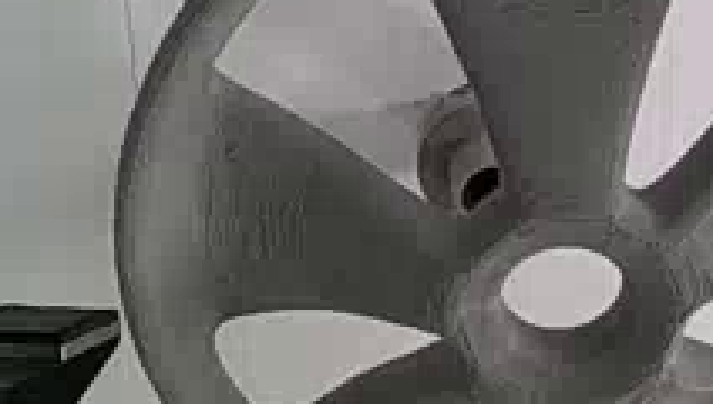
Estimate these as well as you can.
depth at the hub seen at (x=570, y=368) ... 250 millimetres
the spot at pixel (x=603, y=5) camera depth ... 195 millimetres
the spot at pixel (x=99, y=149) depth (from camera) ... 451 millimetres
